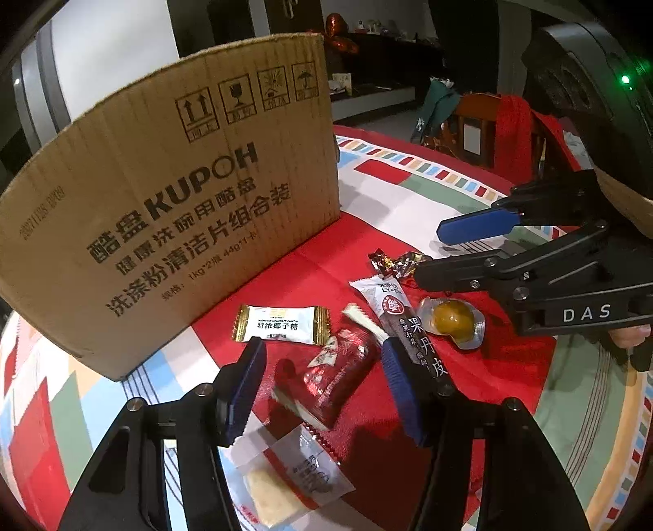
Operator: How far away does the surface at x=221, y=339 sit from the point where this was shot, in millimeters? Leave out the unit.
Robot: 152
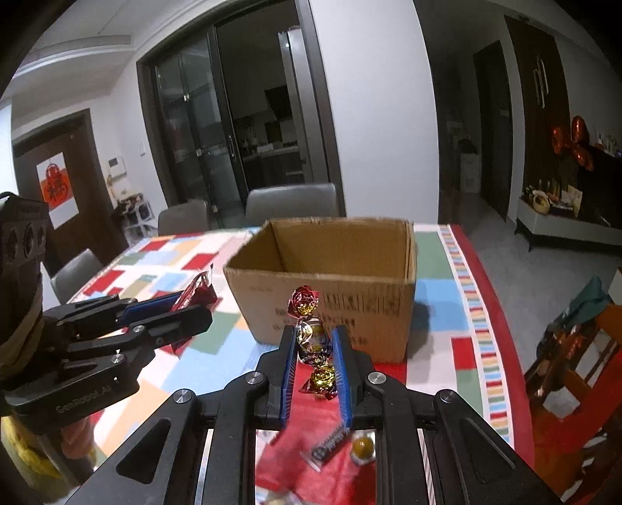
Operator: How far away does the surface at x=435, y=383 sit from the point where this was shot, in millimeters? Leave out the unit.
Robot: 259
